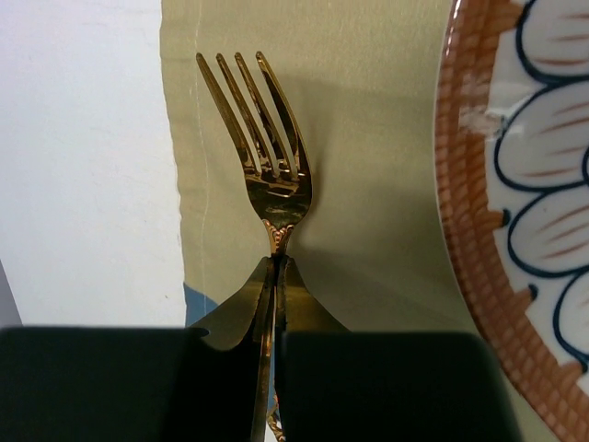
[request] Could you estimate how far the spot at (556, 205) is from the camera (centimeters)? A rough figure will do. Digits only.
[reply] 9
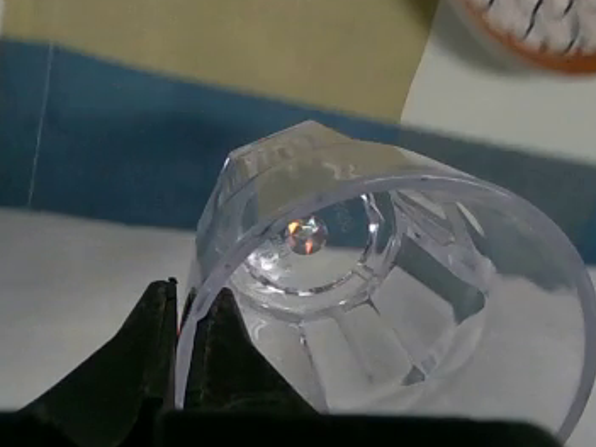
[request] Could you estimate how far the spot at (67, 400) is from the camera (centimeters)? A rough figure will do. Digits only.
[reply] 8
